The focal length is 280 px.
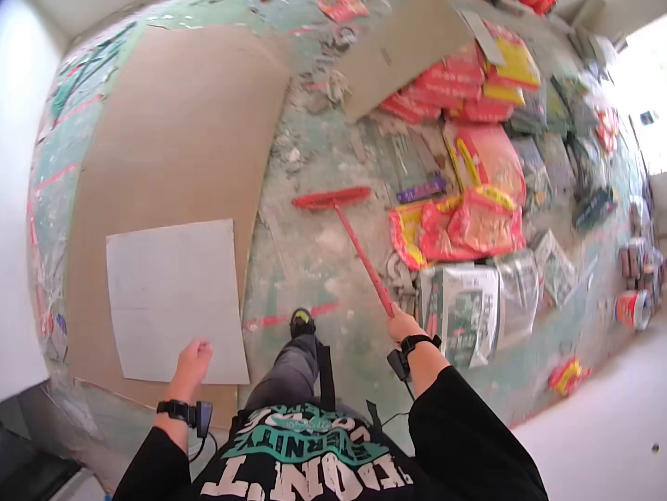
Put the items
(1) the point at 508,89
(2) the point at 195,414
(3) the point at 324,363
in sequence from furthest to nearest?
(1) the point at 508,89
(3) the point at 324,363
(2) the point at 195,414

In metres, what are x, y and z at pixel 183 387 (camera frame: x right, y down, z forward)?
(-0.274, 0.242, 0.416)

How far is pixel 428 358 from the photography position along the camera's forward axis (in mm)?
438

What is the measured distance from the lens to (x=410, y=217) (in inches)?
52.68

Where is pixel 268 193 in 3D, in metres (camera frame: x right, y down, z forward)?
(-0.321, -0.282, 1.358)

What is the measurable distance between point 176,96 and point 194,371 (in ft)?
5.20

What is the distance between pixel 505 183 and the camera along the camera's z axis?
1.27 m

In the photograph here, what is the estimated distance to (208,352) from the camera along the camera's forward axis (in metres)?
0.51

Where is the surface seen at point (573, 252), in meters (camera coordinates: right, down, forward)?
(1.824, -0.008, 1.594)

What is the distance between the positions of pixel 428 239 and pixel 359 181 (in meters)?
0.45

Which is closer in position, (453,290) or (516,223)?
(453,290)

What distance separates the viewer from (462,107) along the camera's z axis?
4.165ft

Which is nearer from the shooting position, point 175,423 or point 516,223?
point 175,423

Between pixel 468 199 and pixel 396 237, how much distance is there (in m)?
0.41

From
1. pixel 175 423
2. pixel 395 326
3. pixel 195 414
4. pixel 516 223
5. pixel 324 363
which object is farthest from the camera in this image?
pixel 516 223

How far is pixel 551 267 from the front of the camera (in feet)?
4.46

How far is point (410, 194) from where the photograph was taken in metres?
1.36

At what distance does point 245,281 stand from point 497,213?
1.32 m

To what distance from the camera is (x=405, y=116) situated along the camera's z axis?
1.41 m

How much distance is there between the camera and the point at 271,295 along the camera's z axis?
1324 millimetres

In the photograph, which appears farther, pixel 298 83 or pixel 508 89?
pixel 298 83

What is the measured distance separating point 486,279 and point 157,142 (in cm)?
184.3

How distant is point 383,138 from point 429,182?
1.132 ft
